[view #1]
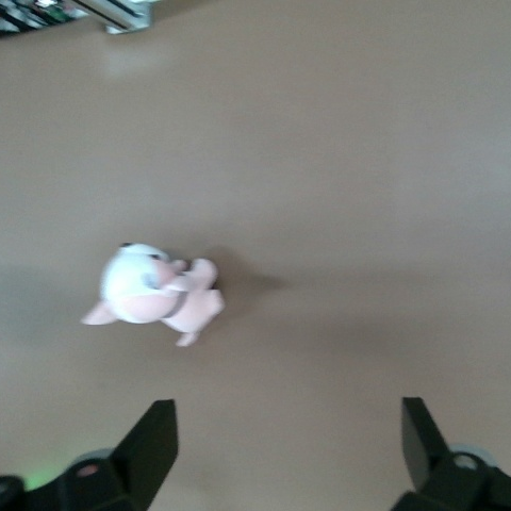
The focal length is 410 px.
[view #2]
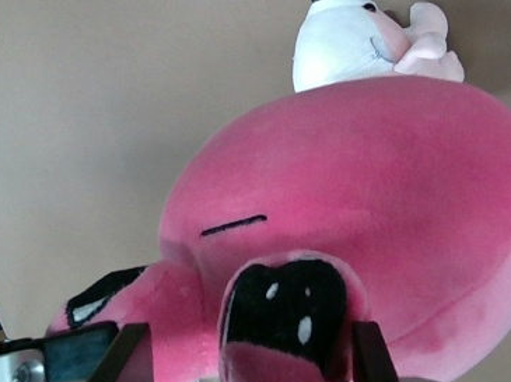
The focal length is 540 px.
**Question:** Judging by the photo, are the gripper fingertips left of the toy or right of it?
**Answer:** left

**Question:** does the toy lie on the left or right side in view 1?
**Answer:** left

